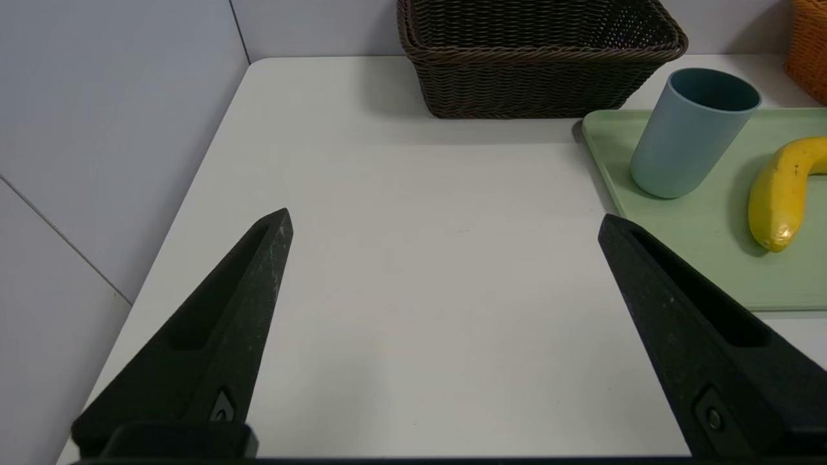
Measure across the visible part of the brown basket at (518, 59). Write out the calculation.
Real size ~ 26.2 cm
Edges: (410, 59), (673, 59)
Apparent size = 673 - 410 = 263 px
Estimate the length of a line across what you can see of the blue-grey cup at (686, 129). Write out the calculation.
Real size ~ 6.9 cm
Edges: (655, 107), (721, 155)
Apparent size = sqrt((721 - 655)**2 + (155 - 107)**2) = 82 px
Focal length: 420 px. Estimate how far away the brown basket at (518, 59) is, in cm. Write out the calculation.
Depth = focal length * real size / apparent size = 420 * 26.2 / 263 = 41.8 cm
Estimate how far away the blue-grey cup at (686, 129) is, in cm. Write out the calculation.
Depth = focal length * real size / apparent size = 420 * 6.9 / 82 = 35.3 cm
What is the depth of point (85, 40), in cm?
30.8
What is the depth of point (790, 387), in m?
0.07
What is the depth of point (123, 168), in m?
0.35
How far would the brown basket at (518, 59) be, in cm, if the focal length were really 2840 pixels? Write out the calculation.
Depth = focal length * real size / apparent size = 2840 * 26.2 / 263 = 282.9 cm
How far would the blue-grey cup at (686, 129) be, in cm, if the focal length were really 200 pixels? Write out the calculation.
Depth = focal length * real size / apparent size = 200 * 6.9 / 82 = 16.8 cm
